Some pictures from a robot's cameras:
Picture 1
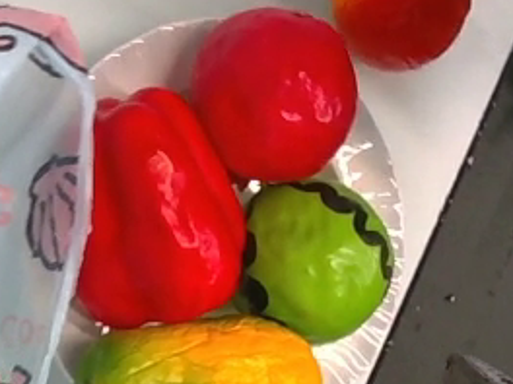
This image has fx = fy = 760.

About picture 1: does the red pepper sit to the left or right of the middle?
Left
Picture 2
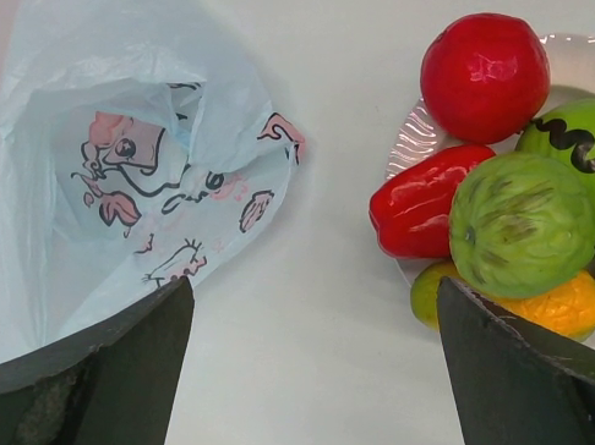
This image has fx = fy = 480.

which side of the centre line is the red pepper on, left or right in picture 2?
Right
